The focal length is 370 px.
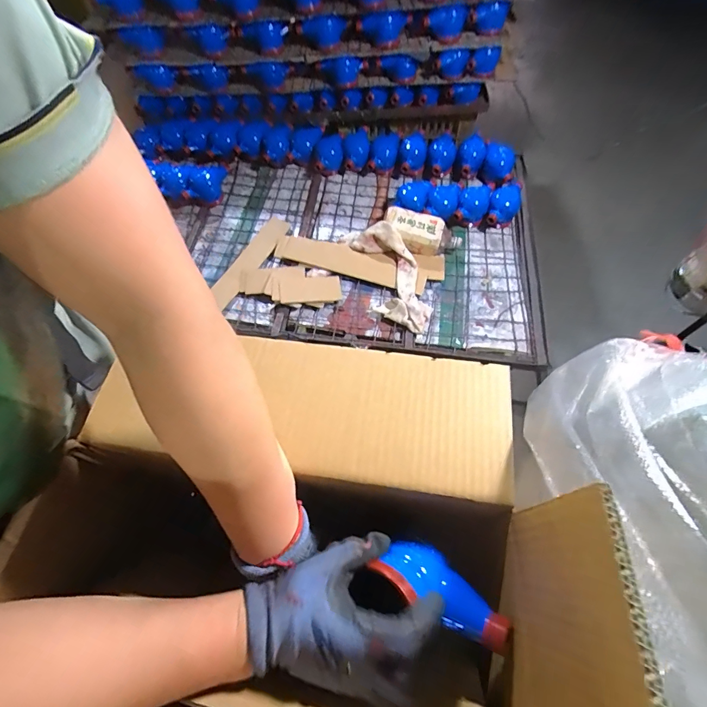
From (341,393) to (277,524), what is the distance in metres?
0.127

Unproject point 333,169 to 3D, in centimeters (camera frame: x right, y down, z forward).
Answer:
(-6.3, -58.7, 118.0)

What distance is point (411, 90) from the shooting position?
129.4cm

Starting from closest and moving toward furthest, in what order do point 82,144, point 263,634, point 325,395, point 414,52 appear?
point 82,144, point 263,634, point 325,395, point 414,52

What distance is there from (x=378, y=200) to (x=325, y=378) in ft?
2.986

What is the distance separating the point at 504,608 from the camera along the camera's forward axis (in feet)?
0.994

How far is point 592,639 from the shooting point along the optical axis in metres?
0.194

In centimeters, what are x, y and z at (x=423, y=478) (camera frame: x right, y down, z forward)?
(6.0, 10.8, 31.9)

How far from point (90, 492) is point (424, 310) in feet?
2.351

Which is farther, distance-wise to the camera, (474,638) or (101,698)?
(474,638)

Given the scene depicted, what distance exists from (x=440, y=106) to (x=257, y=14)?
25.83 inches

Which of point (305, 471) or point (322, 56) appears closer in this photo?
point (305, 471)

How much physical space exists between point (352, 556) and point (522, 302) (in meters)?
0.818

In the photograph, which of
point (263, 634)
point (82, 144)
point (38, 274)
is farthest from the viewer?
point (263, 634)

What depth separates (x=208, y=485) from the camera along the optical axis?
26.9 cm

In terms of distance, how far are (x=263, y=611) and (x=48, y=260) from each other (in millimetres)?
274

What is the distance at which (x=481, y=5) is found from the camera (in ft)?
3.671

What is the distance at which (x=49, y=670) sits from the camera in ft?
0.735

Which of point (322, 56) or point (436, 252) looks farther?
point (322, 56)

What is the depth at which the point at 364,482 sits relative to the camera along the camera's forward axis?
31.9 centimetres

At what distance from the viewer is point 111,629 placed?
249 mm

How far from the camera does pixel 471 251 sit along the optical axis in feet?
3.365

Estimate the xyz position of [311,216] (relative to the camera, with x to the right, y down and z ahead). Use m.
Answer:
(-0.125, -0.407, 1.097)
